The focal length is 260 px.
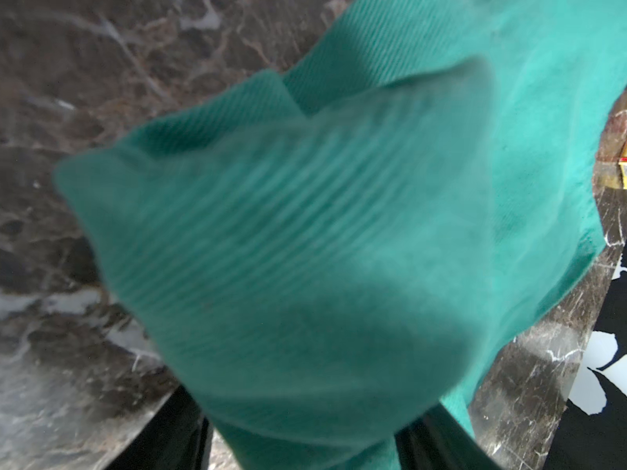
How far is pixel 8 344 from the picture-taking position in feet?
0.23

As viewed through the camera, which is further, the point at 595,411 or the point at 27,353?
the point at 595,411

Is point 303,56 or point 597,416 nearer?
point 303,56

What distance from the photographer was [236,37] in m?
0.08

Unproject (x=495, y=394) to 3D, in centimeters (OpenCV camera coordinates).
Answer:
(18.6, 15.3, 27.5)

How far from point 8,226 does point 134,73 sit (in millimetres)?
49

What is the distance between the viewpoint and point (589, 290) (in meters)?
0.39

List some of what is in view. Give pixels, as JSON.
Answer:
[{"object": "pants", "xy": [303, 244]}]

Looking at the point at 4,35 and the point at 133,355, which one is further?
the point at 133,355

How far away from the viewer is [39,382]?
75mm

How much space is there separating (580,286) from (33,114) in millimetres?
527

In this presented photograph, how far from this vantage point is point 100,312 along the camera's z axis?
0.260 feet

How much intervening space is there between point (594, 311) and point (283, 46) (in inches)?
23.57

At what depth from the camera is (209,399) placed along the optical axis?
77mm

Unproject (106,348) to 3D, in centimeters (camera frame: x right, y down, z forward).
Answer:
(-6.5, 3.3, 8.2)

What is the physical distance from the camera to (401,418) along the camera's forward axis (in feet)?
0.28

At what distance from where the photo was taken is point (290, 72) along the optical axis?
0.09m
